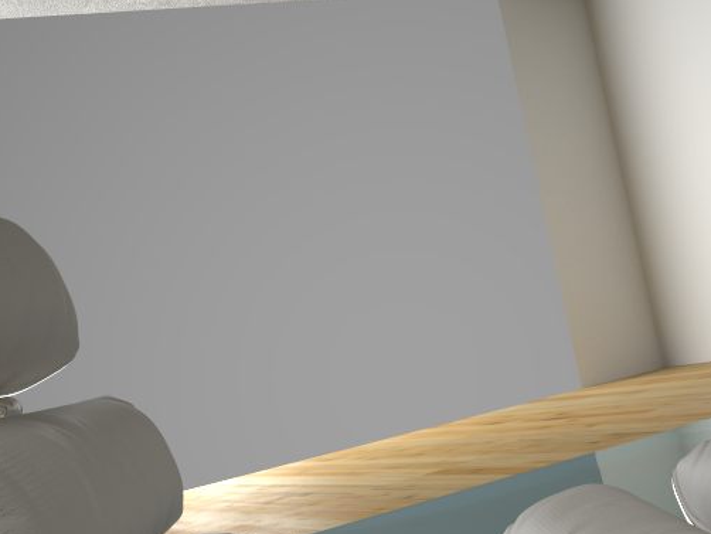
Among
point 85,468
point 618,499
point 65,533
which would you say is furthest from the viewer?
point 618,499

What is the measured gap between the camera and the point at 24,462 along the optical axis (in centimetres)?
58

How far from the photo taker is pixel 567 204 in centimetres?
757

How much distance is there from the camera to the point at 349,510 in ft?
13.4

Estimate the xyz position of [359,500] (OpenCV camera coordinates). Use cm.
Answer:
(1, 81, 430)

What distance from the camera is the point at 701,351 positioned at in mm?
7403

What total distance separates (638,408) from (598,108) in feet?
9.38

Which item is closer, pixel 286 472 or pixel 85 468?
pixel 85 468

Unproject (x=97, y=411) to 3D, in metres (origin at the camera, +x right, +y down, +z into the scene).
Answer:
(-0.17, 0.10, 0.85)

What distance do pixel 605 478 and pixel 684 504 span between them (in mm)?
2615

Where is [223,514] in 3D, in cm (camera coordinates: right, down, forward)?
(-51, 95, 479)

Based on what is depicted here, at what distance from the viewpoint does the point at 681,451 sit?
3774 mm

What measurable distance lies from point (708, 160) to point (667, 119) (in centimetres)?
40

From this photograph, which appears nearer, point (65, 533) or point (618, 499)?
point (65, 533)

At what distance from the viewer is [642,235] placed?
773 cm

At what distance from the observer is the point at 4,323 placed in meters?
0.78

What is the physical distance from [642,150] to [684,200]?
0.45m

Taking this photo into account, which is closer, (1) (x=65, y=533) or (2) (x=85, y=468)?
(1) (x=65, y=533)

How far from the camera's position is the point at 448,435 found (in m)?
6.16

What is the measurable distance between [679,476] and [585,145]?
683 centimetres

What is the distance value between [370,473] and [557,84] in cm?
342

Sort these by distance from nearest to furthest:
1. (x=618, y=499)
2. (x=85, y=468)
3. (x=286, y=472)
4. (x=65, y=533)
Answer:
1. (x=65, y=533)
2. (x=85, y=468)
3. (x=618, y=499)
4. (x=286, y=472)

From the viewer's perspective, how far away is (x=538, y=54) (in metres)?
7.64
